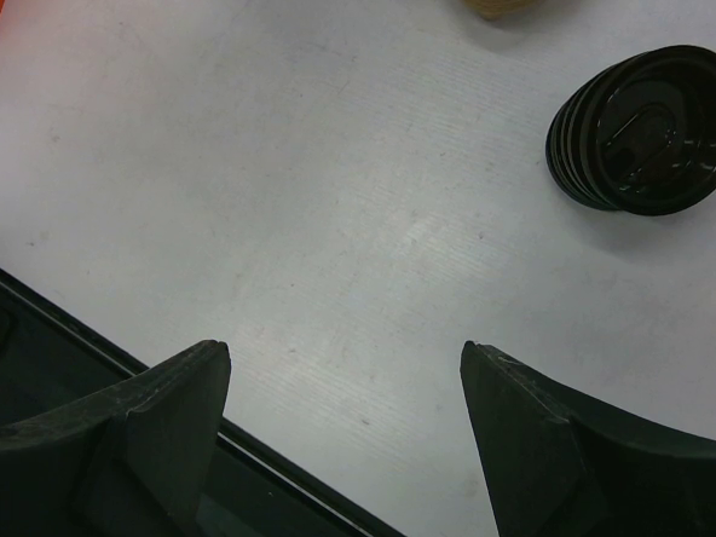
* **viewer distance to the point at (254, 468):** 0.378 meters
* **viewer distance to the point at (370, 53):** 0.398 meters
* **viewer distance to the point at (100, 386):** 0.417 meters
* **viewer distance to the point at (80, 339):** 0.428 meters
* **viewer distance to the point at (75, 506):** 0.064 meters
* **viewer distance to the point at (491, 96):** 0.371 meters
